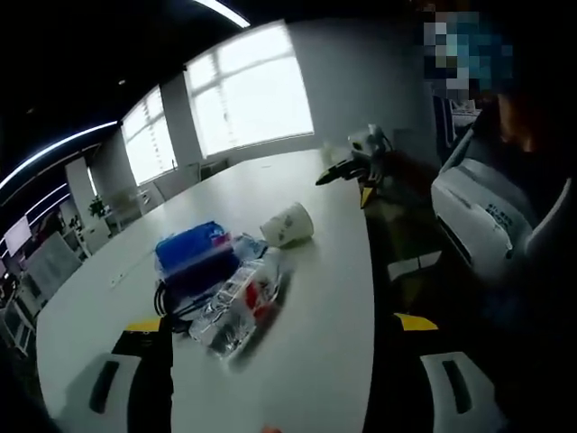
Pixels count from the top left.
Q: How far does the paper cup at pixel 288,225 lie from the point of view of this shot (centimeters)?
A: 33.7 cm
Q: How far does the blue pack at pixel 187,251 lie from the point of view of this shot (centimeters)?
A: 28.7 cm
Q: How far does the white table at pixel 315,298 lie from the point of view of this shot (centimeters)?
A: 24.4 cm
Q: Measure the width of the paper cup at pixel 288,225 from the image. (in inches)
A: 2.2 in
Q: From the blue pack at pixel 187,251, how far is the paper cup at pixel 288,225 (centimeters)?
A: 18.2 cm
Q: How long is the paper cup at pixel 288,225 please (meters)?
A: 0.088 m
